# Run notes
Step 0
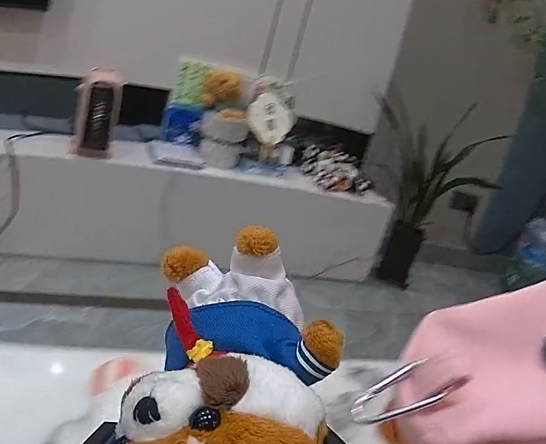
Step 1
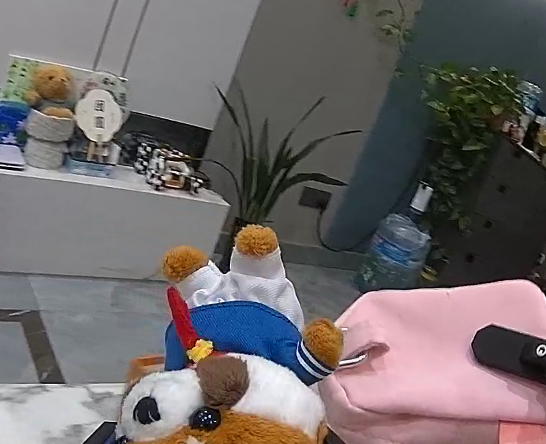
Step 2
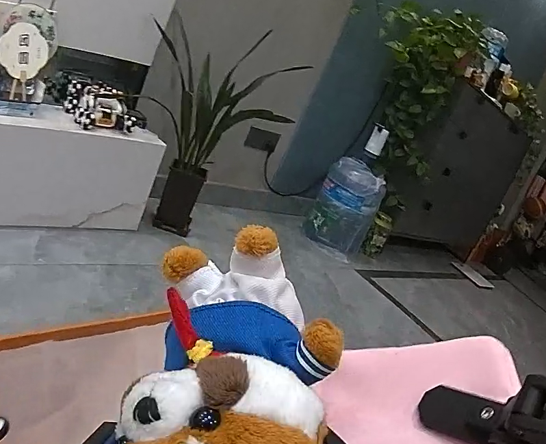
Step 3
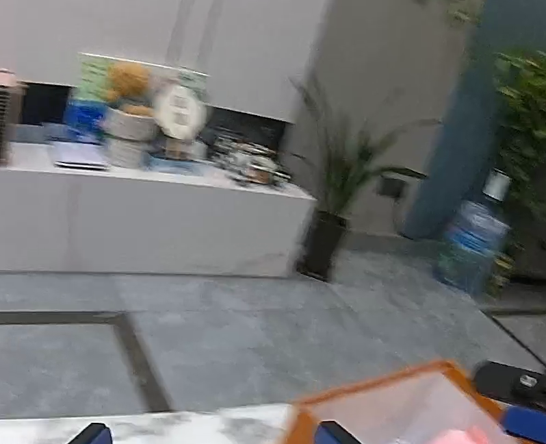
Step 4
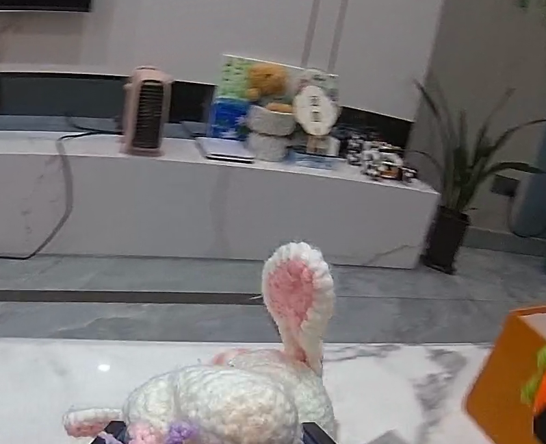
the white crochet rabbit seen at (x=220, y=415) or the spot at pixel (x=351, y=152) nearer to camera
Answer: The white crochet rabbit seen at (x=220, y=415)
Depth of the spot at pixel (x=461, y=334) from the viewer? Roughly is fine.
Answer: ~1.5 m
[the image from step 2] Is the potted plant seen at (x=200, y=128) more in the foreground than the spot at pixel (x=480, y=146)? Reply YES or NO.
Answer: YES
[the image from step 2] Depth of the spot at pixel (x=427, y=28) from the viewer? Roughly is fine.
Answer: ~2.2 m
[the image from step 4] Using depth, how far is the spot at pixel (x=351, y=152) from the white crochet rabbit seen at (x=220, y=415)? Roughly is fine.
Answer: ~1.7 m
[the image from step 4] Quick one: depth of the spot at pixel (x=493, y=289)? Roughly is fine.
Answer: ~1.9 m
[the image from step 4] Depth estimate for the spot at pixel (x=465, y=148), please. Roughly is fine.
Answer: ~1.8 m
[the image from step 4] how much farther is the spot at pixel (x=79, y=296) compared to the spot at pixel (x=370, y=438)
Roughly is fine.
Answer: ~0.8 m
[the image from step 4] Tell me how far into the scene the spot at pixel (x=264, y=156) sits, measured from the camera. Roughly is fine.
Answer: ~1.6 m
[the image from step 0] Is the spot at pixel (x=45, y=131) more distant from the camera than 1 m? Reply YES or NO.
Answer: YES
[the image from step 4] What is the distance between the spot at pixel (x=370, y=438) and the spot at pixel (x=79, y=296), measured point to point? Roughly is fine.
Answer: ~1.0 m
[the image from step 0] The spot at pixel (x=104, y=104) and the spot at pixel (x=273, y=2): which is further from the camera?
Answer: The spot at pixel (x=273, y=2)
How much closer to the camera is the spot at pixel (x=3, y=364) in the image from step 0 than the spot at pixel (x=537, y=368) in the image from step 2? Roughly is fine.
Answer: 1.7 m
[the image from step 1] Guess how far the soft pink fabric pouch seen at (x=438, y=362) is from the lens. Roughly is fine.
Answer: ~0.2 m
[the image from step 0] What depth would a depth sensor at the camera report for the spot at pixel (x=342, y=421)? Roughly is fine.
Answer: ~0.4 m
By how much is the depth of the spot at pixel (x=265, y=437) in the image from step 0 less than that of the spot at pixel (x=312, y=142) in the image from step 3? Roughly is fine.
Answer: 1.8 m
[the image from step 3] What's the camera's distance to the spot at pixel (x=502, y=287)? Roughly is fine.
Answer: ~2.5 m
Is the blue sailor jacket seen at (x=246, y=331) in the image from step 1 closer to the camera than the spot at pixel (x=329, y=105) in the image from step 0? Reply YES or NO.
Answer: YES
